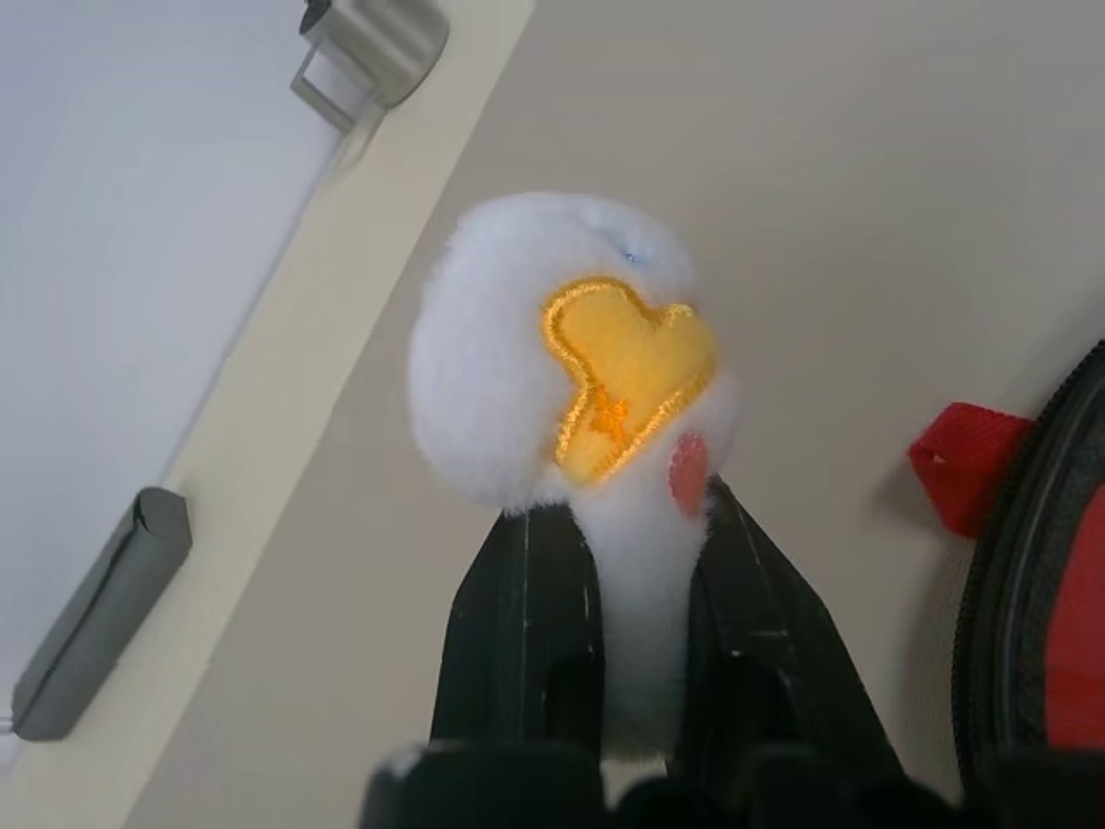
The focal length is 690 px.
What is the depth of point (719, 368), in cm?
8.0
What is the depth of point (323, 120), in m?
0.546
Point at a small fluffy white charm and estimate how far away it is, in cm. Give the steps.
Position in the image: (570, 380)
Edges: (418, 444), (705, 495)
Size in pixels = sqrt((705 - 418)^2 + (495 - 444)^2) = 291 px
True size ≈ 3.3 cm
Distance from the camera = focal length * true size / size in pixels = 690 * 3.3 / 291 = 7.8 cm
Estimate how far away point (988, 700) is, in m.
0.114
